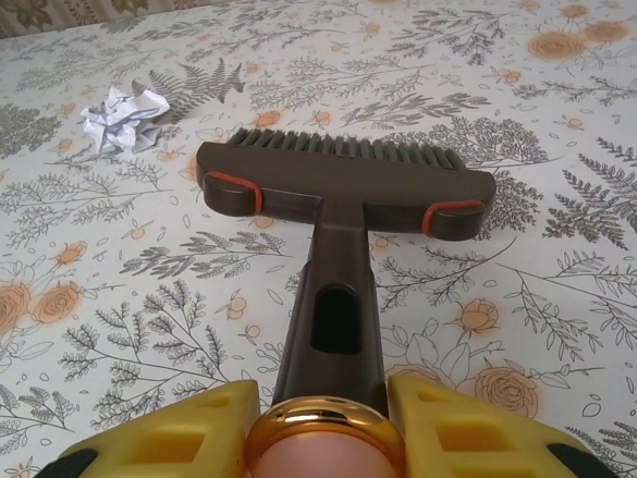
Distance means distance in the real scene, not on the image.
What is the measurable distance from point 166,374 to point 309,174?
131 millimetres

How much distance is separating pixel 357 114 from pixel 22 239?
0.26 metres

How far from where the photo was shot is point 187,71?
1.334 feet

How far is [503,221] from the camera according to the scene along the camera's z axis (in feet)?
0.80

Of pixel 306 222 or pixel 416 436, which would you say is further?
pixel 306 222

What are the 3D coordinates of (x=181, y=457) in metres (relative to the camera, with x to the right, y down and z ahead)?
(-0.024, 0.038, 0.074)

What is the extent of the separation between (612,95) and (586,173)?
0.08 metres

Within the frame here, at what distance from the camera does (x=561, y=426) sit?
0.588 ft

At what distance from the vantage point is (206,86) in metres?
0.38

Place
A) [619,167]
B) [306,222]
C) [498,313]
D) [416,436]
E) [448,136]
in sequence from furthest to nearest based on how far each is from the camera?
[448,136] > [619,167] > [498,313] > [306,222] > [416,436]

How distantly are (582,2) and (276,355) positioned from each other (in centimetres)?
39.0

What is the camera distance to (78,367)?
0.768ft

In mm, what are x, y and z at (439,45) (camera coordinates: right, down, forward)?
(103, -166, 362)

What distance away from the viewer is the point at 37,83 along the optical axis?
0.45m

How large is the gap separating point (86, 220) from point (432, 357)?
254mm

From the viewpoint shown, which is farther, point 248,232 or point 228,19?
point 228,19

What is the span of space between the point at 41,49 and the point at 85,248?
13.93 inches

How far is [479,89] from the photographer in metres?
0.32

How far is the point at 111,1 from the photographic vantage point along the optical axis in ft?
1.75

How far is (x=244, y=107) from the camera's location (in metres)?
0.35

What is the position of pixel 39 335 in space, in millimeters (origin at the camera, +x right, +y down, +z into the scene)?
(-167, 58, 251)

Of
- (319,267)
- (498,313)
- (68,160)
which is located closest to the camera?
(319,267)

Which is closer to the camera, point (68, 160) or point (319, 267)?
point (319, 267)
